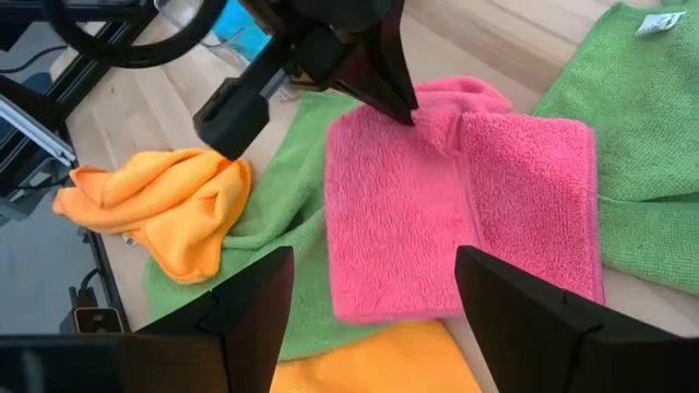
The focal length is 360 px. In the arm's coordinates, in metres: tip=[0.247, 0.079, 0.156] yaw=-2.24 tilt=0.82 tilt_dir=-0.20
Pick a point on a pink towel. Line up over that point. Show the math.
Pink towel: at (459, 213)
Spot straight below the gripper: (464, 297)
Error right in the picture ≈ 0.005 m
Error up in the picture ≈ 0.055 m
Picture right, in the arm's axes = (cos(yaw), sin(yaw)) = (cos(-2.24), sin(-2.24)) = (-0.620, -0.784)
Picture up, in the arm's axes = (-sin(yaw), cos(yaw)) = (0.784, -0.620)
Move = error right × picture right + error up × picture up = 0.005 × (-0.620, -0.784) + 0.055 × (0.784, -0.620) = (0.040, -0.038) m
New position = tip + move = (0.247, 0.079) + (0.040, -0.038) = (0.287, 0.041) m
Length of the move = √(0.040² + (-0.038)²) = 0.055 m
Already lined up (within 0.02 m)? 0.055 ≥ 0.02, so no
